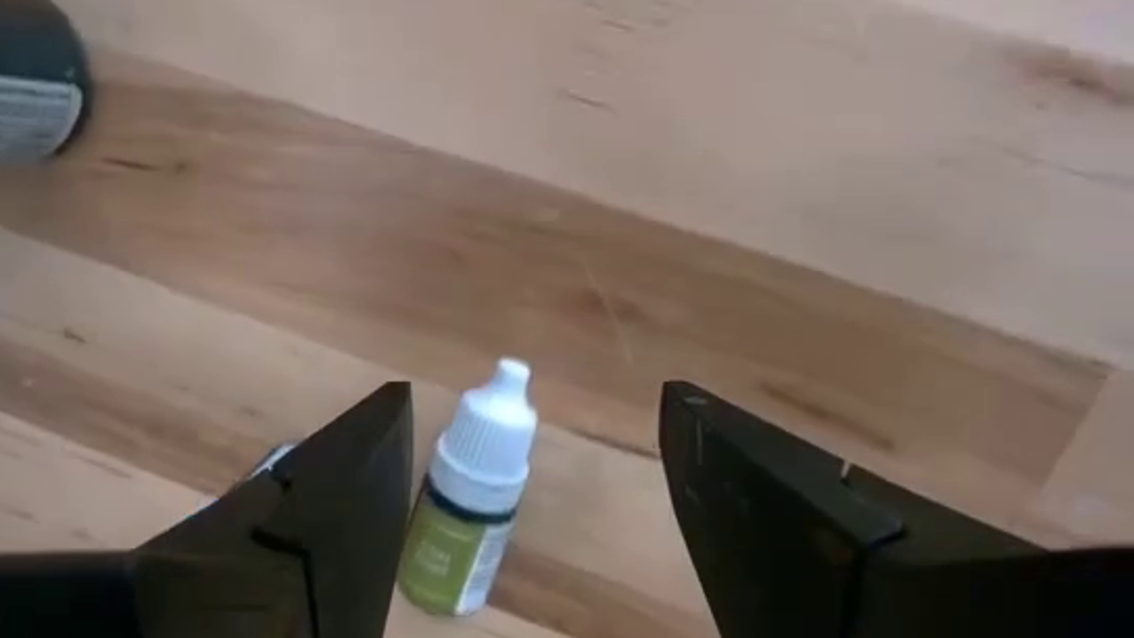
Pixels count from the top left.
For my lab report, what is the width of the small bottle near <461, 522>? 1.7 centimeters, roughly.
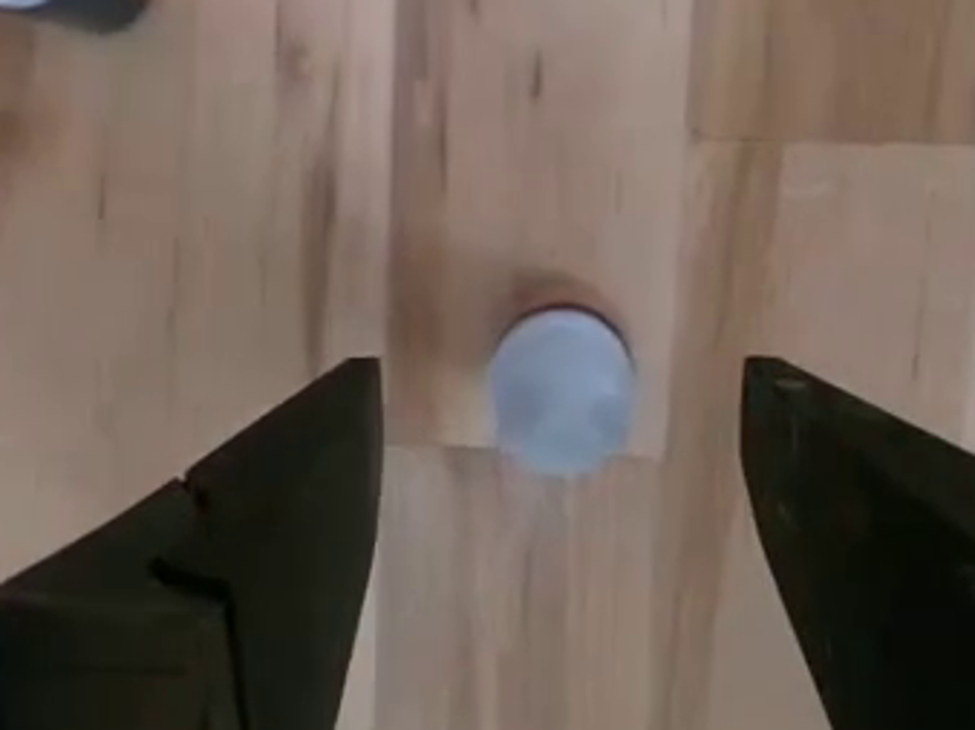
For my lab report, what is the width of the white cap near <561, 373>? 1.7 centimeters, roughly.
